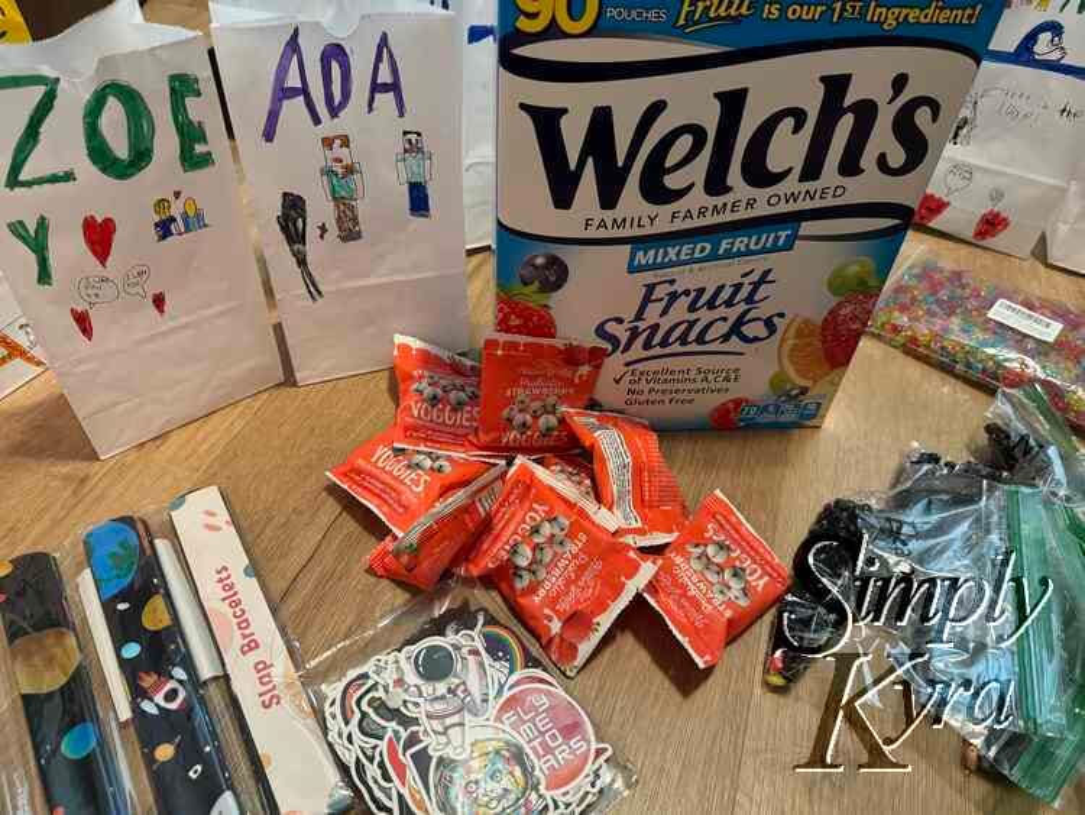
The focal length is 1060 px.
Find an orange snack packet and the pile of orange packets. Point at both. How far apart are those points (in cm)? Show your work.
Orange snack packet: at (557, 563), depth ≈ 48.9 cm
Pile of orange packets: at (550, 500), depth ≈ 49.9 cm
Difference in the image plane ≈ 2.9 cm
Depth difference = 49.9 - 48.9 = 1.0 cm
Distance = sqrt(difference in the image plane^2 + depth difference^2) = sqrt(2.9^2 + 1.0^2) = 3.1 cm
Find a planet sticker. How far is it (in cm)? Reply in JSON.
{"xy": [550, 733], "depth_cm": 45.3}
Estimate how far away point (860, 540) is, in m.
0.501
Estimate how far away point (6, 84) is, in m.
0.433
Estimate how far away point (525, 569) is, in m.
0.490
